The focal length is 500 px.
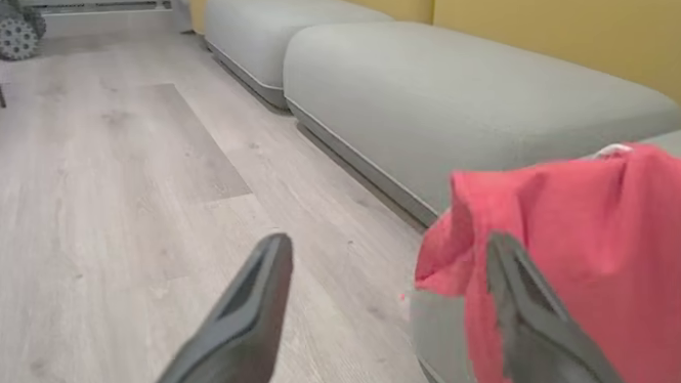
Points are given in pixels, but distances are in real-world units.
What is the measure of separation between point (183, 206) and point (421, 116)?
0.68 metres

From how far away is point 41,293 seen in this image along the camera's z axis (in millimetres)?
1048

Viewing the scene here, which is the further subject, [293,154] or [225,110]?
[225,110]

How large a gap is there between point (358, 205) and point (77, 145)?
1016 mm

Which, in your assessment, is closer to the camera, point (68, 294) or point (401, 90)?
point (68, 294)

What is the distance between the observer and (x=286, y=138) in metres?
1.80

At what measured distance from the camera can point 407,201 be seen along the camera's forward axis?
1.19 meters

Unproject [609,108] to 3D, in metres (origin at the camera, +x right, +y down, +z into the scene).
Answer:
(0.539, -0.169, 0.948)

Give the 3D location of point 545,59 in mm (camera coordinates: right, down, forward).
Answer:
(537, -349, 1265)

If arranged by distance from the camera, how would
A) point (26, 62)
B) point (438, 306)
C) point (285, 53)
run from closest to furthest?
point (438, 306) < point (285, 53) < point (26, 62)

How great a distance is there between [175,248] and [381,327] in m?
0.53

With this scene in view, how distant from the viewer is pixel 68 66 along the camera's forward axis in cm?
275.2

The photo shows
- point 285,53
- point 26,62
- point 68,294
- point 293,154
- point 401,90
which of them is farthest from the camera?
point 26,62

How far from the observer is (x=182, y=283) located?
106.9cm

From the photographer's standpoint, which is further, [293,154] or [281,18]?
[281,18]

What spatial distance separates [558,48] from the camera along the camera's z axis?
1.40m

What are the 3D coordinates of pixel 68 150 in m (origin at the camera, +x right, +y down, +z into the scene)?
(-0.878, -0.136, 1.720)

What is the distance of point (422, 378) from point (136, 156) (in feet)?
4.04

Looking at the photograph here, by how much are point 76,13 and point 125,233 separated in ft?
9.62

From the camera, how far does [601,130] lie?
3.005ft

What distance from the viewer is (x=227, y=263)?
3.689 feet

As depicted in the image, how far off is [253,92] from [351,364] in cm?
169.0

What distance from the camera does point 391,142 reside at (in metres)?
1.20
